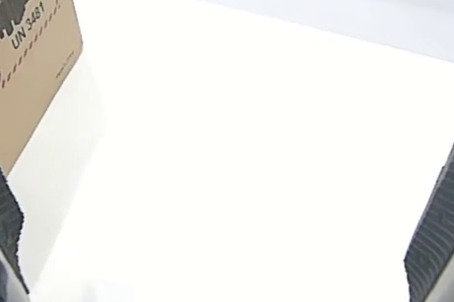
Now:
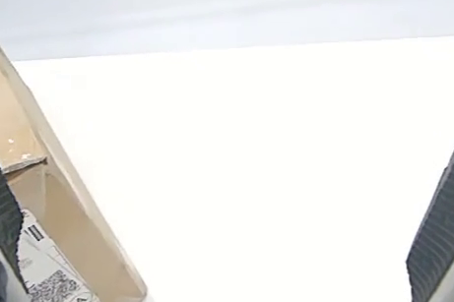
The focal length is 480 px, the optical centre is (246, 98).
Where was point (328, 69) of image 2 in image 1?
[400, 81]
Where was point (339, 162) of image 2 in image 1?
[398, 182]
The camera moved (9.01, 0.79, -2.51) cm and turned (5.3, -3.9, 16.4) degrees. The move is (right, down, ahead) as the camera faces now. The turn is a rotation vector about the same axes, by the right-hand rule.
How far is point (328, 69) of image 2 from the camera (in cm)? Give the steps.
Same point in image 1: (400, 81)
Lens distortion: small
Corrected for the turn = (400, 81) rotated by (-5.3, 3.9, -16.4) degrees = (431, 77)
Parallax in x = 431 − 328 = 103 px
Pixels from centre = 431 − 246 = 185 px
Depth = (focal length × move right − pixels from centre × move ahead) ÷ parallax = (480 × 9.01 − 185 × (-2.51)) ÷ 103 = (4324.8 − (-464.35)) ÷ 103 = 4789.15 ÷ 103 = 46.5 cm
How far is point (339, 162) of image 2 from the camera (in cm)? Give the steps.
Same point in image 1: (398, 182)
Lens distortion: small
Corrected for the turn = (398, 182) rotated by (-5.3, 3.9, -16.4) degrees = (462, 177)
Parallax in x = 462 − 339 = 123 px
Pixels from centre = 462 − 246 = 216 px
Depth = (focal length × move right − pixels from centre × move ahead) ÷ parallax = (480 × 9.01 − 216 × (-2.51)) ÷ 123 = (4324.8 − (-542.16)) ÷ 123 = 4866.96 ÷ 123 = 39.6 cm
